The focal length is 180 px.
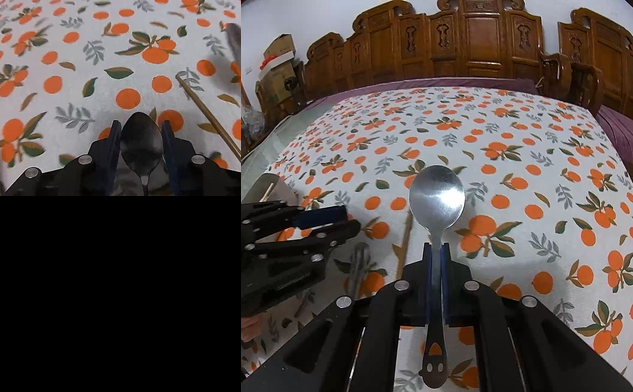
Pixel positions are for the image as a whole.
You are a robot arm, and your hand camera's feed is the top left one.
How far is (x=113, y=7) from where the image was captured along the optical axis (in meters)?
0.233

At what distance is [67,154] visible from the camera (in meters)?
0.139

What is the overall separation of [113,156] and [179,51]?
0.138 m

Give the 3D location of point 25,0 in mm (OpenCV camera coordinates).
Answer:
(-195, -185, 283)

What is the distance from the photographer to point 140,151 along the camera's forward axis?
111 millimetres

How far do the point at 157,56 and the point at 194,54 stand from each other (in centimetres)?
4.2

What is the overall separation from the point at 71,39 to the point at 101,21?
0.047m

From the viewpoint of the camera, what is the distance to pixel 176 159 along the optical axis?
0.271 ft

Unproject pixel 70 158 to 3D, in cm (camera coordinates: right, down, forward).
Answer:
(-4.1, 4.9, 13.8)

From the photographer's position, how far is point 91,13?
23.1 centimetres

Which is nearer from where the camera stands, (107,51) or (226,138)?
(226,138)

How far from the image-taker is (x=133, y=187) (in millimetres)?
123

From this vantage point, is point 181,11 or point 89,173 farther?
point 181,11

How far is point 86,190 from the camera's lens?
71mm

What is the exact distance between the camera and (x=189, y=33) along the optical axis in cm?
19.5

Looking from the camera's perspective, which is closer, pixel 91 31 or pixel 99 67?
pixel 99 67

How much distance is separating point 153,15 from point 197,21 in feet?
0.198
